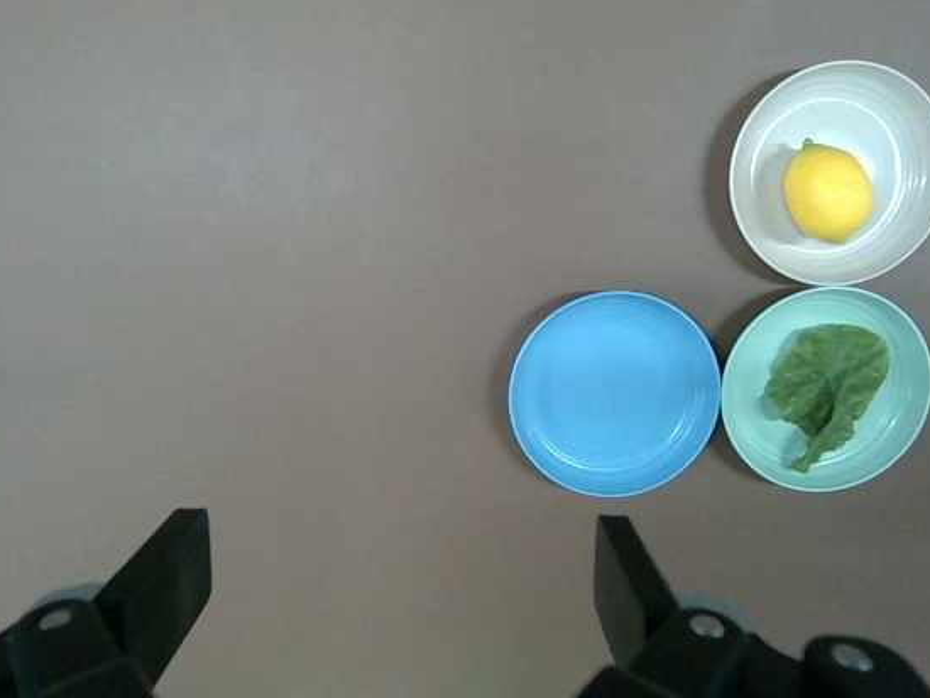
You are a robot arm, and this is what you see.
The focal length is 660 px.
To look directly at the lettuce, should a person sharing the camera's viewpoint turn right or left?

right

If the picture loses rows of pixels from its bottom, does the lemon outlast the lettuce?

yes

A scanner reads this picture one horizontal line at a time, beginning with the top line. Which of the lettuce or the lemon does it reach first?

the lemon

